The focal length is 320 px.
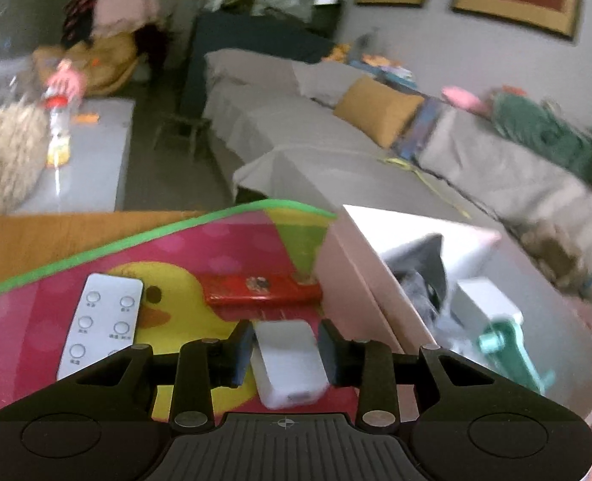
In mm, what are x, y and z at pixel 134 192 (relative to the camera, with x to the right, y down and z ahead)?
(-685, -209, 1225)

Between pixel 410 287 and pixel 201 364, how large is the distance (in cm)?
15.4

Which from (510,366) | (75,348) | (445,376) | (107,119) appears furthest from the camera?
(107,119)

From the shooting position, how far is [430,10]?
1269 mm

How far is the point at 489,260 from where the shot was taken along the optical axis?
29.1 cm

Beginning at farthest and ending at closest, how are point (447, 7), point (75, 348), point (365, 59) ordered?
point (365, 59) → point (447, 7) → point (75, 348)

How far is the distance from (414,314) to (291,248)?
0.498 feet

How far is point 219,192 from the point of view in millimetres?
1411

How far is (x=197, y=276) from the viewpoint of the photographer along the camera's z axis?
0.215 m

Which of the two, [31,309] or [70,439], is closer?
[70,439]

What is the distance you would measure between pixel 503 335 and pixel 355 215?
0.133m

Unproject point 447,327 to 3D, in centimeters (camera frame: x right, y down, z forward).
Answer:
(11.8, 6.6, 22.1)

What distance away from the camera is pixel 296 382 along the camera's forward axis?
0.144 m

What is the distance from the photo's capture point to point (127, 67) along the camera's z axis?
1.440 meters

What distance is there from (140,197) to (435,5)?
175.9 cm

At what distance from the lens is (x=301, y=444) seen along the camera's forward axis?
5.2cm

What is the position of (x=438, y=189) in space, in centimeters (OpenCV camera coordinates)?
(41.6, -15.2, 86.1)

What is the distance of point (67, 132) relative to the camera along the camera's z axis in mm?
530

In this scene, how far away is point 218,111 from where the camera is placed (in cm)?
146.3

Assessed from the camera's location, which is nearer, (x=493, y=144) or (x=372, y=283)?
(x=372, y=283)

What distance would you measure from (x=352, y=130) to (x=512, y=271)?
42.62 inches

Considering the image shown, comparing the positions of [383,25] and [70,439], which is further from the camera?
[383,25]
